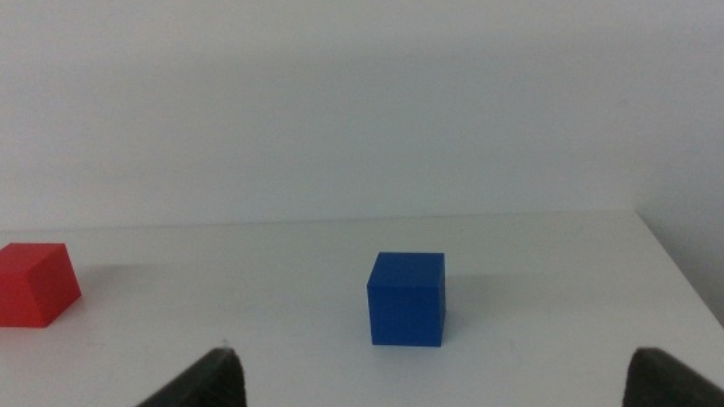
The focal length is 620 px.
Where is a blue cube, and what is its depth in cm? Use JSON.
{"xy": [407, 297], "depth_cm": 42.6}
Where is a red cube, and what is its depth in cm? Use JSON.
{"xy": [22, 283], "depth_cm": 48.6}
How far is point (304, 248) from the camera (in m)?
0.601
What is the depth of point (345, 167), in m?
0.638
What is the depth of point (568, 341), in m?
0.443
